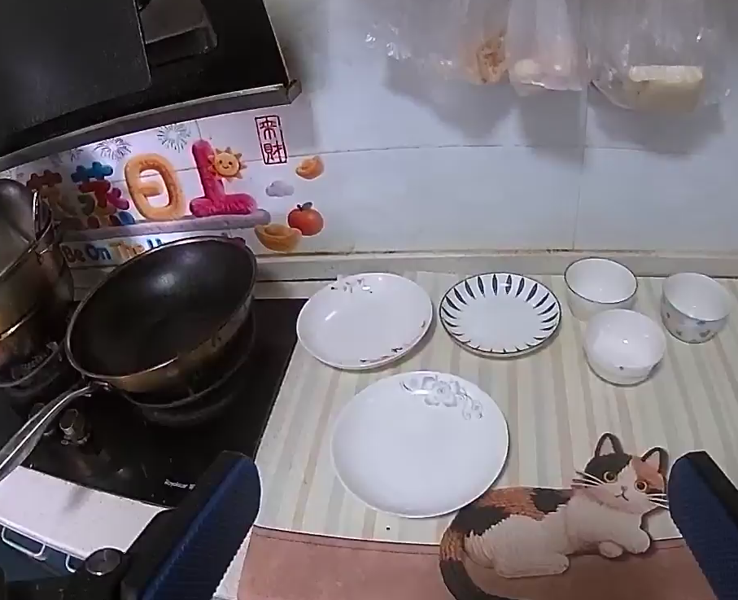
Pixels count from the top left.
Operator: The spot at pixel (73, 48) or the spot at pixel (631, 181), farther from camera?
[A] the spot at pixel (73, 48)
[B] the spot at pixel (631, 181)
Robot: B
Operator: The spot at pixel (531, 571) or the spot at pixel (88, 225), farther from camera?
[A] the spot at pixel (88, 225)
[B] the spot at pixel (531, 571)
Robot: A
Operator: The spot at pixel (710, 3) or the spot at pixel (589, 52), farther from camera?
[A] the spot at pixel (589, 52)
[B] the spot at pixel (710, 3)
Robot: A
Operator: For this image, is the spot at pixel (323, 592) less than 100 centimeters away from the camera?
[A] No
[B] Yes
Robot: B
